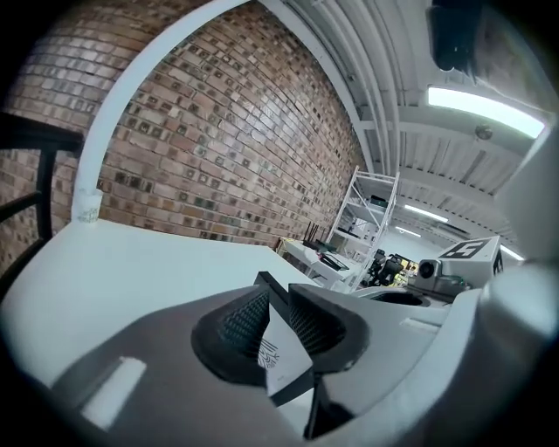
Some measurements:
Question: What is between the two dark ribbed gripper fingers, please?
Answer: A white piece with black markings.

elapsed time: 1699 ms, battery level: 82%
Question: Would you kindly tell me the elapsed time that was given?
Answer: 1699 ms

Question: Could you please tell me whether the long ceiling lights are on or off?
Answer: They are on.

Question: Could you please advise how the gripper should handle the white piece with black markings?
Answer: Hold it gently but securely between the ribbed fingers, and avoid scraping the printed markings.

Question: The brick wall at <219, 148> is how far from the camera?
Answer: 610mm.

